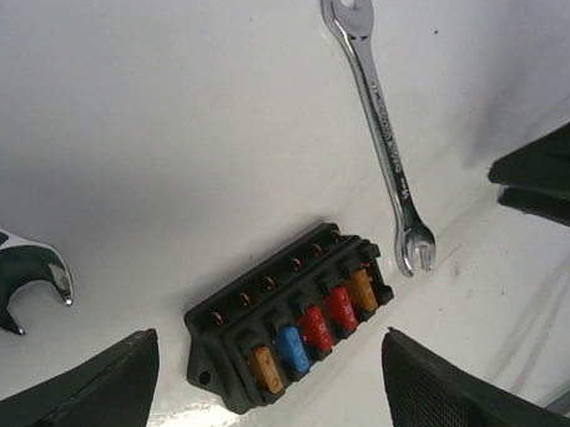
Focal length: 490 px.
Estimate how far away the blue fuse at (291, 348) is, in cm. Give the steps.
Physical size ≈ 2.0 cm
Edge pixels: (284, 326), (299, 371)
Size in pixels = √((299 - 284)² + (371 - 326)²) = 47 px
Depth = focal length · physical size / size in pixels = 490 · 2.0 / 47 = 20.9 cm
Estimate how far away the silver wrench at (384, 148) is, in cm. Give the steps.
Physical size ≈ 14.4 cm
Edge pixels: (347, 7), (413, 258)
Size in pixels = √((413 - 347)² + (258 - 7)²) = 260 px
Depth = focal length · physical size / size in pixels = 490 · 14.4 / 260 = 27.1 cm
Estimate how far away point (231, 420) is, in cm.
22.3
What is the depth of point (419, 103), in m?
0.301
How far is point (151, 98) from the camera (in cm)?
19.4
